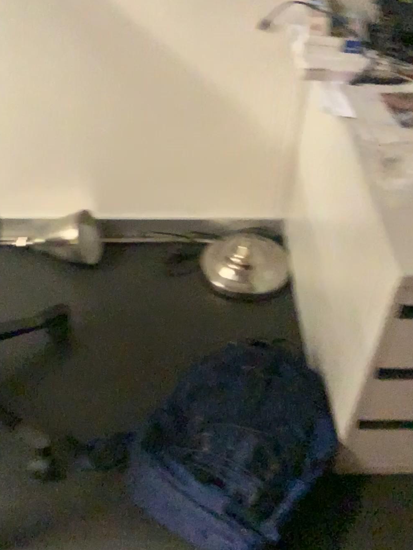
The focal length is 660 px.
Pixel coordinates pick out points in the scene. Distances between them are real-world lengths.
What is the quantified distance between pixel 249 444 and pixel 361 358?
11.5 inches

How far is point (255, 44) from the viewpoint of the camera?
1592mm

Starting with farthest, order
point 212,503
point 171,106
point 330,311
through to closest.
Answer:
1. point 171,106
2. point 330,311
3. point 212,503

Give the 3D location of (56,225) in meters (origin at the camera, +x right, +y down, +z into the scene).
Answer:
(-0.43, -0.15, 1.91)

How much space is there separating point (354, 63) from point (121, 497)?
1.08 meters

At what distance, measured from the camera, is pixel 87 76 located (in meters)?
1.63

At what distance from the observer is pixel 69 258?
74.4 inches

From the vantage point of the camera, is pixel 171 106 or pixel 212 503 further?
pixel 171 106

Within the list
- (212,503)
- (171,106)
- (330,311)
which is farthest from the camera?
(171,106)

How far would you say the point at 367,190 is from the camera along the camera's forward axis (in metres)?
1.19

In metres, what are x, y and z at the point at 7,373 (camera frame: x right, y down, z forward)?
(-0.48, 0.24, 1.60)

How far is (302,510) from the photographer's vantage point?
1.27 metres

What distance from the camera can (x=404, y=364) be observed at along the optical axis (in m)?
1.18

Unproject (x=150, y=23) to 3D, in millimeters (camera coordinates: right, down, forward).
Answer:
(-131, -584, 1547)

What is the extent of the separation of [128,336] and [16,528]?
1.82 feet

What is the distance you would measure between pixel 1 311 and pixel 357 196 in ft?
3.28

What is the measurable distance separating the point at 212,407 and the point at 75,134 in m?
0.82

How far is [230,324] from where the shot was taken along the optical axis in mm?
1766

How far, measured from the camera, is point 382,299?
1.11 meters

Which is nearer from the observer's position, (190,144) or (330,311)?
(330,311)

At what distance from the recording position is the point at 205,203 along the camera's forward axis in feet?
6.28

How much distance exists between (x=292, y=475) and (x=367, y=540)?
0.72 ft
